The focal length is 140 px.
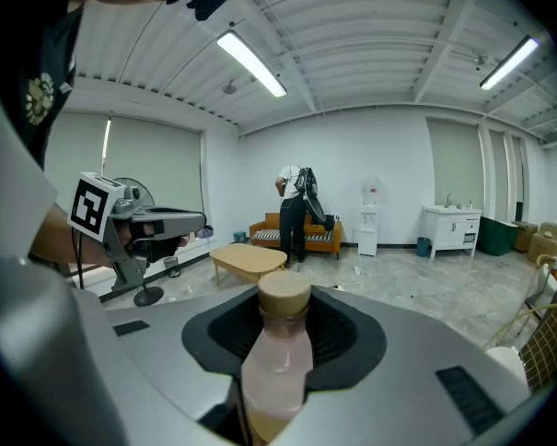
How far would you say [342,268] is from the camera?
72.09 inches

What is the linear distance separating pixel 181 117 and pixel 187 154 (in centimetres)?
71.6

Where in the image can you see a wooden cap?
(284, 295)

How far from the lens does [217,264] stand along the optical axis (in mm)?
1560

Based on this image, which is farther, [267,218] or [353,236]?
[267,218]

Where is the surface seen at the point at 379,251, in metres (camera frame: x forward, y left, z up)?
(2.167, -1.825, -0.520)

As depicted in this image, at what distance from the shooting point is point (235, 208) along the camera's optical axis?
129.59 inches

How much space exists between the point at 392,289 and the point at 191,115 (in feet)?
13.27

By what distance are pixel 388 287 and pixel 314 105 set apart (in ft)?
9.89

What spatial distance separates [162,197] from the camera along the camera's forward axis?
2.06 m

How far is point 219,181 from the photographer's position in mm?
2831

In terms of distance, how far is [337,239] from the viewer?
208.1 cm

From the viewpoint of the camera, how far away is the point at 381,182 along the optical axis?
6.804 feet

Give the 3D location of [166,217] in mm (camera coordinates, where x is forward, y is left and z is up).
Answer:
(147, 138, 7)

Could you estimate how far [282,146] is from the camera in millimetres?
2812

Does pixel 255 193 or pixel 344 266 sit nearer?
pixel 344 266

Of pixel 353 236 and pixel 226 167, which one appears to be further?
pixel 226 167

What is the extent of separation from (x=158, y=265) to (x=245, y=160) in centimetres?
290.9
